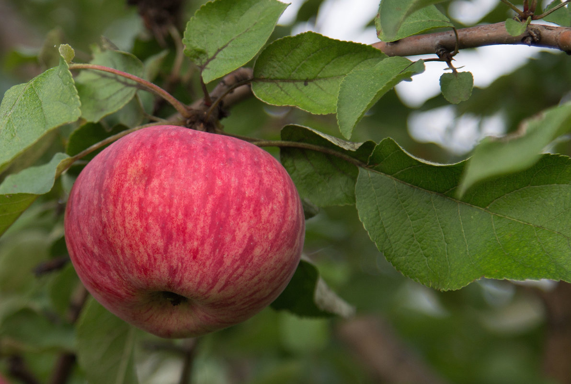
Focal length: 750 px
### what length is the leaf stem located at x=140, y=83
I need it in mm. Roughly is fine. Tell me briefly.
Roughly 43 millimeters at its longest.

### The leaf stem located at x=140, y=83 width? I need it in mm. Roughly is fine. Tell me briefly.
Roughly 2 millimeters.

### What is the distance between the camera and the leaf stem located at x=140, y=83? I need it in mm. Roughly is fine. Tell me briefly.
About 254 millimeters.

### What width must the gripper clear to close on the green leaf located at x=309, y=71? I need it in mm. Roughly is fine. Tell me briefly.
26 millimeters or so.

